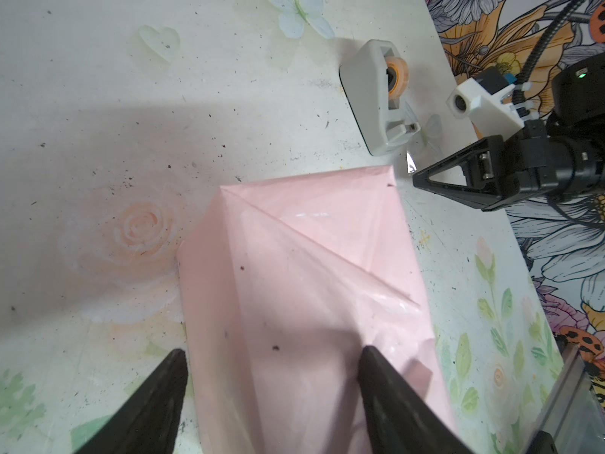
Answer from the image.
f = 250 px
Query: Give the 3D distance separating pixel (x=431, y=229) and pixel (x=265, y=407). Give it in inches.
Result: Around 14 in
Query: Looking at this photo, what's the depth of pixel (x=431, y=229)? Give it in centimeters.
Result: Around 37 cm
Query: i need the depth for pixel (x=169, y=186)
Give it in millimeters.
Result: Around 192 mm
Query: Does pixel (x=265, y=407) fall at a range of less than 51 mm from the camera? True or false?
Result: False
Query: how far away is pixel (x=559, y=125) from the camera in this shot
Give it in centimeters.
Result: Around 31 cm
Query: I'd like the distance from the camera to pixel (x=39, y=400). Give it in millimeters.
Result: Around 132 mm
